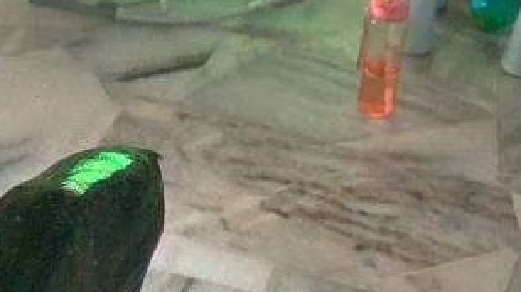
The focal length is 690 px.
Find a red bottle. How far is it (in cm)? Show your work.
Pixel: (386, 10)
Edge pixels: (361, 43), (404, 50)
Span in pixels = √((404 - 361)² + (50 - 43)²) = 44 px
Real span ≈ 8.2 cm
Distance from the camera = focal length × real span / span in pixels = 690 × 8.2 / 44 = 128.6 cm
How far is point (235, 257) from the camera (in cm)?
104.6
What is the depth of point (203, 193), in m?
1.149
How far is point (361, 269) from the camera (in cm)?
104.7
